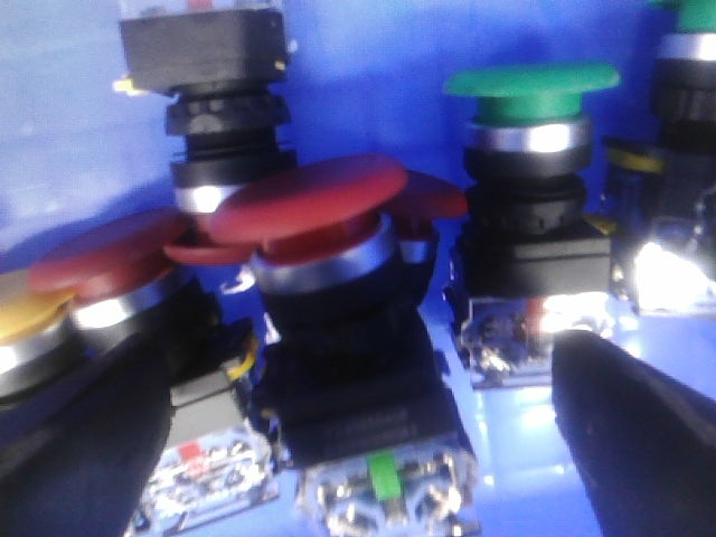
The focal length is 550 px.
**Looking at the image, is the black switch block at (203, 50) situated on the gripper's left or right?**
left

**Up or down in the image to point at the dark red button at (308, 201)?**
up

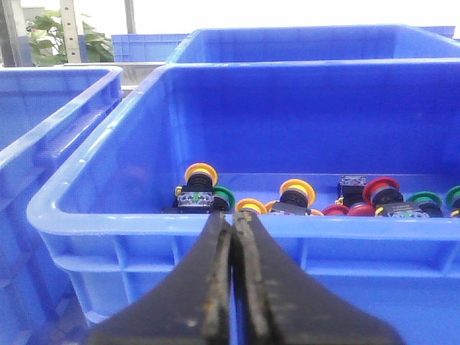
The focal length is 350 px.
**Looking at the image, is the blue crate at (129, 222) situated on the gripper's left or right?**
left

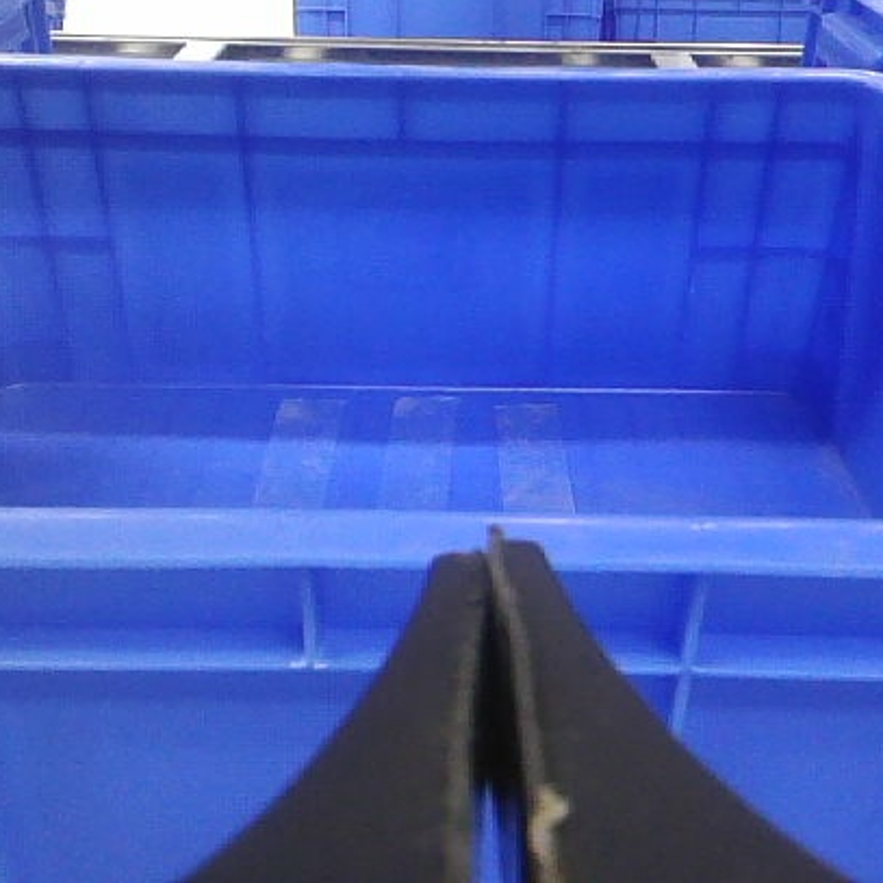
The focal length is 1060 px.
**Looking at the image, is the box at (105, 536) situated on the gripper's left or right?**
left

